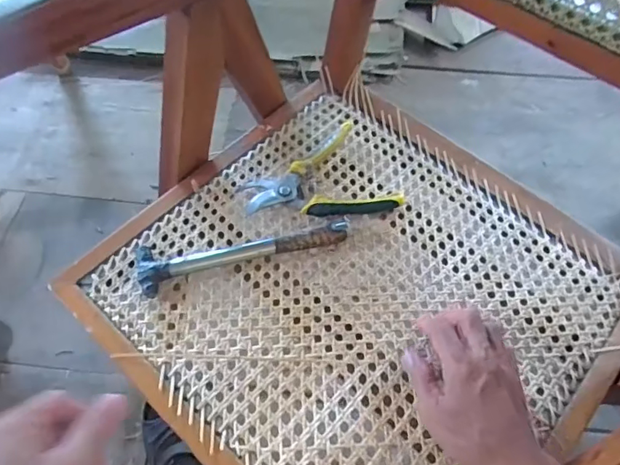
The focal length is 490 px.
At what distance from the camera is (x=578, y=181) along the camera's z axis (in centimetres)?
115.7

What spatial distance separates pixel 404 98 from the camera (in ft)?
4.28

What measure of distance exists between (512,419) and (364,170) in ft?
1.10

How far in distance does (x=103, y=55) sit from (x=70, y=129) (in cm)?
25.5

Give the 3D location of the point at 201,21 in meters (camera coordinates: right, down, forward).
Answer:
(-0.106, -0.207, 0.480)

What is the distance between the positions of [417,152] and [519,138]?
0.74 m

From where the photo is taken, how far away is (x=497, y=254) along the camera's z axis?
1.850ft

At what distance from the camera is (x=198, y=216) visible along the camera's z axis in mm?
579

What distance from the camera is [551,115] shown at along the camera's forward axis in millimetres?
1314

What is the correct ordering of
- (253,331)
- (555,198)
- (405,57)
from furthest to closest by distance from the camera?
(405,57)
(555,198)
(253,331)

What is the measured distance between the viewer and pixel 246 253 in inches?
21.18

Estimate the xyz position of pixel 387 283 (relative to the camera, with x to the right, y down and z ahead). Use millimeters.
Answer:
(86, 56, 540)

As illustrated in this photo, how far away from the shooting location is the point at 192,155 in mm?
598

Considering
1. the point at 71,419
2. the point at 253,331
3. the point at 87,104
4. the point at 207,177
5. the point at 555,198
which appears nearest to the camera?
the point at 71,419

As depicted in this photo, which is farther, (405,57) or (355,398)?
(405,57)

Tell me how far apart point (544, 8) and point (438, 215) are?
23.9 cm

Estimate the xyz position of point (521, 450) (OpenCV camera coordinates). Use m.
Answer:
(0.164, 0.170, 0.382)

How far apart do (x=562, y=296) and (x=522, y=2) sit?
30.6 cm

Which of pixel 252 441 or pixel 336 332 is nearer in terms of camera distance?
pixel 252 441

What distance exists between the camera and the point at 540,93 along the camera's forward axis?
1327 mm

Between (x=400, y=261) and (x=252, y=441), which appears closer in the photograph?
(x=252, y=441)

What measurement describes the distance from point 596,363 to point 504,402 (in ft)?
0.51

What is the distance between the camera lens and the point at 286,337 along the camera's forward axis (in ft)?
1.65
